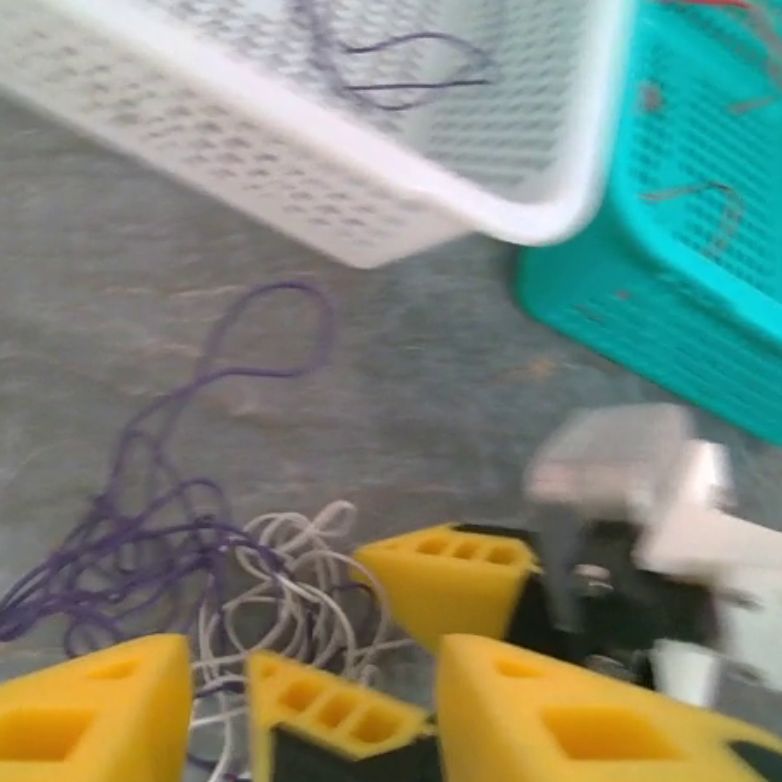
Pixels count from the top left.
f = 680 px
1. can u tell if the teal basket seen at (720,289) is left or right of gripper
Right.
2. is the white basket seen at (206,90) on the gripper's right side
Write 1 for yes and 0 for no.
0
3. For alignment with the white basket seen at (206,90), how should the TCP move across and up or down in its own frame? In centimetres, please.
3.1 centimetres left and 7.2 centimetres up.
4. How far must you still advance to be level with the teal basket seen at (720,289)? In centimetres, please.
17.0 centimetres.
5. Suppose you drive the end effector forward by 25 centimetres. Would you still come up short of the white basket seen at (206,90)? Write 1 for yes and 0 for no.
0
